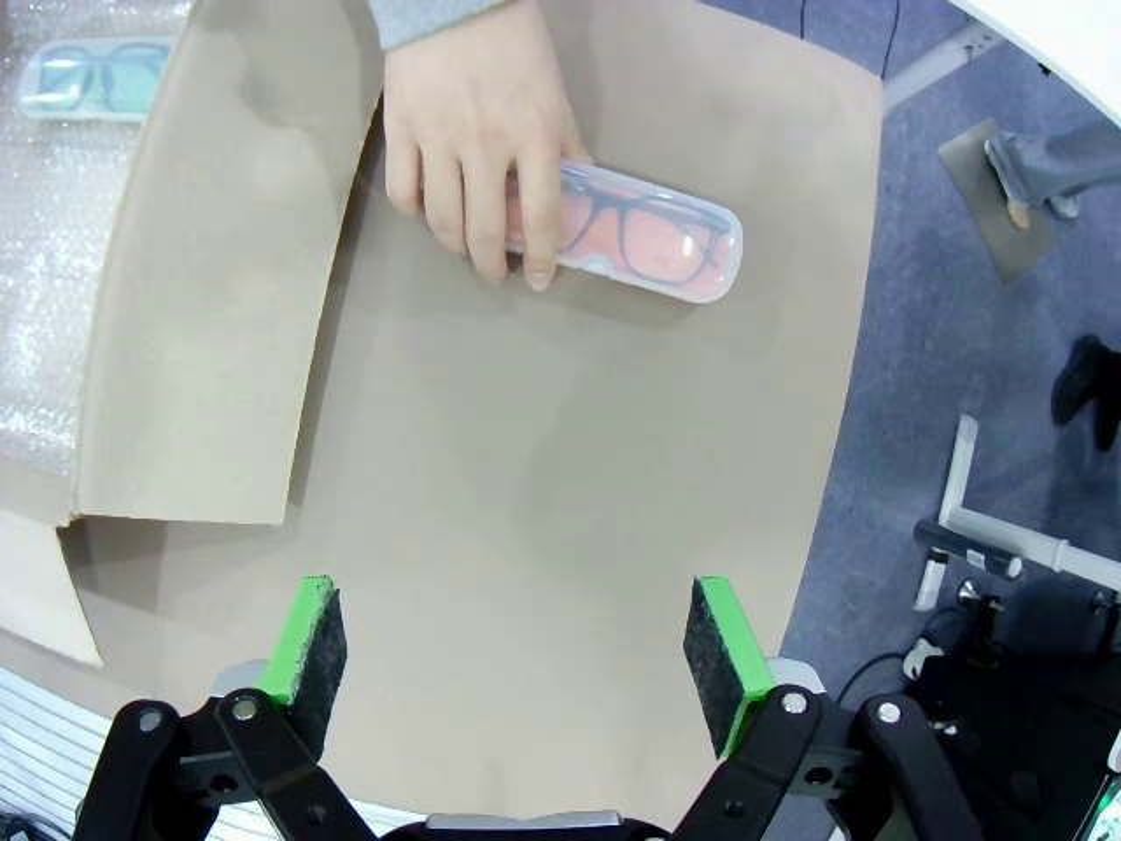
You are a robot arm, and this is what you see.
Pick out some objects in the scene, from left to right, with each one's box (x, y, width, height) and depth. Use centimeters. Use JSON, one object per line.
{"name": "bubble wrap", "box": [0, 0, 191, 478], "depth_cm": 32.2}
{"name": "cardboard box", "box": [0, 0, 382, 664], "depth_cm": 29.0}
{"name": "eyeglasses", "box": [21, 39, 149, 78], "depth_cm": 30.2}
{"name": "eyeglasses", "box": [508, 163, 233, 140], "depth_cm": 35.6}
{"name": "black shoe", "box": [1051, 335, 59, 91], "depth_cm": 141.8}

